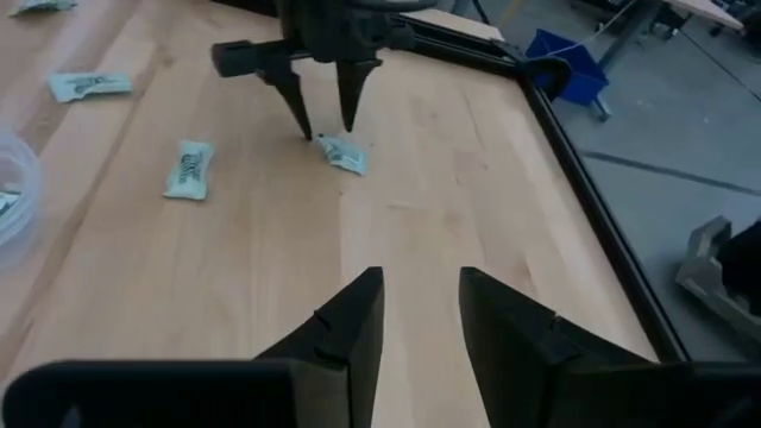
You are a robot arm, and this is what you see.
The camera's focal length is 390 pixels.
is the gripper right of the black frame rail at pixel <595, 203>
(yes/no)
no
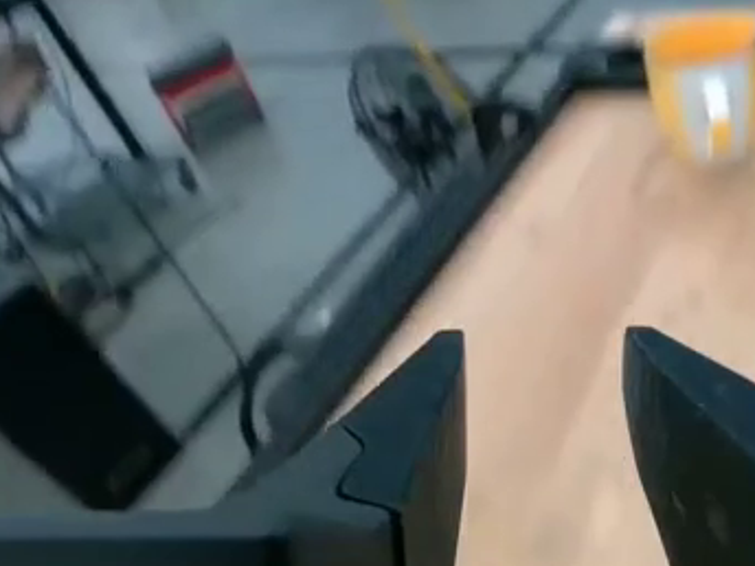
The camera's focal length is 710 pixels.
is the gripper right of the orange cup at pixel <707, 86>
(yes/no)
no
